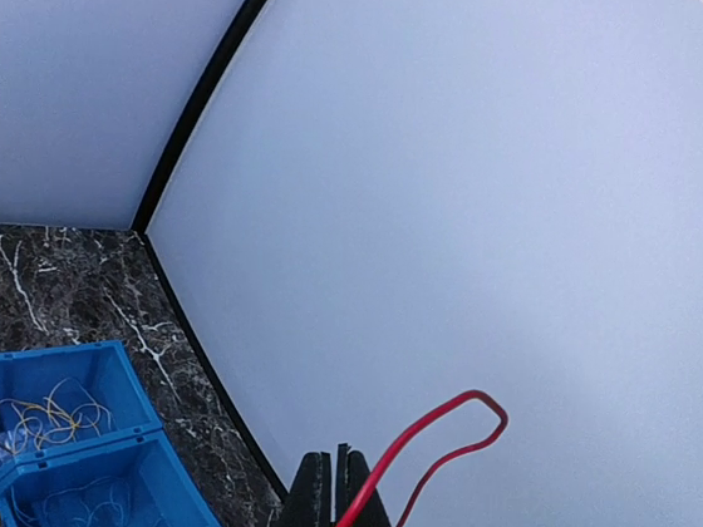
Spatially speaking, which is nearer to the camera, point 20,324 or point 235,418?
point 20,324

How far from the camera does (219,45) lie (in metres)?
0.781

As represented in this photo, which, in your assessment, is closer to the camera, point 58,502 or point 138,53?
point 58,502

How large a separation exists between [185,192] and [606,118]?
79.9cm

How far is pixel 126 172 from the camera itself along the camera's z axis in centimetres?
86.6

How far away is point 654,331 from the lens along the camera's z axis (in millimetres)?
382

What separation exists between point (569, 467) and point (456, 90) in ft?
1.607

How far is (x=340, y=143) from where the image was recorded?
0.631 metres

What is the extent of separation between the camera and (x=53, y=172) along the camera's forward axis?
734 mm

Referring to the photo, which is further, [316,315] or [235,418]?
[235,418]

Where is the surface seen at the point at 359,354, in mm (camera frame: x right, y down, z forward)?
(12, 130, 606)

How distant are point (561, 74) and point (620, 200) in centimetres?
16.4

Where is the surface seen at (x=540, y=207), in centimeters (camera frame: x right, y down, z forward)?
(21.8, -6.3, 46.2)

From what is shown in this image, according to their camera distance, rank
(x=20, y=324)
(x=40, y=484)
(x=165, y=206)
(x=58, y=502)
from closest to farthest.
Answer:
1. (x=40, y=484)
2. (x=58, y=502)
3. (x=20, y=324)
4. (x=165, y=206)

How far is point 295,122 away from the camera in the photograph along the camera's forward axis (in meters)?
0.685

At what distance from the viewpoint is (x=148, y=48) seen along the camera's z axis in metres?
0.689

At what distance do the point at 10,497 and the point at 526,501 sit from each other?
62.2 centimetres

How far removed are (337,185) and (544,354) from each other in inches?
14.72

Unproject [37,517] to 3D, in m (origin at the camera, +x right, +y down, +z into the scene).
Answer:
(-0.390, 0.326, 0.375)

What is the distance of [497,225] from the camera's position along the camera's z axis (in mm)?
493

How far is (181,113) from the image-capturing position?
85.2cm

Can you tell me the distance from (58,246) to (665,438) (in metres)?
1.040

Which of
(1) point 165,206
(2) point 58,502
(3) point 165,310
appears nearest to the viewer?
(2) point 58,502
